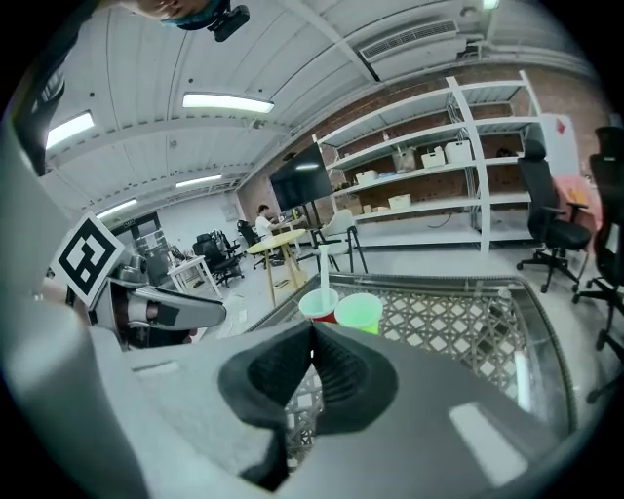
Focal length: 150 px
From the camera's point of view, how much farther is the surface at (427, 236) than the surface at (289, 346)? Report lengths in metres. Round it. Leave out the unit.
1.6
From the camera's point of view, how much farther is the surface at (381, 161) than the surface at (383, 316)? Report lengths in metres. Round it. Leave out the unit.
1.7
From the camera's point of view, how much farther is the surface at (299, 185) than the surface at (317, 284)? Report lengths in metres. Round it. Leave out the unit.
1.6
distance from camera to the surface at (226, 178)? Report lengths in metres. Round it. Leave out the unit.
4.2
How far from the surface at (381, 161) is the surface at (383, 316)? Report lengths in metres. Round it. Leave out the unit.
2.5
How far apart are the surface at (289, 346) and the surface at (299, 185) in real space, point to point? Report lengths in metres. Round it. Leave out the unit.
2.3
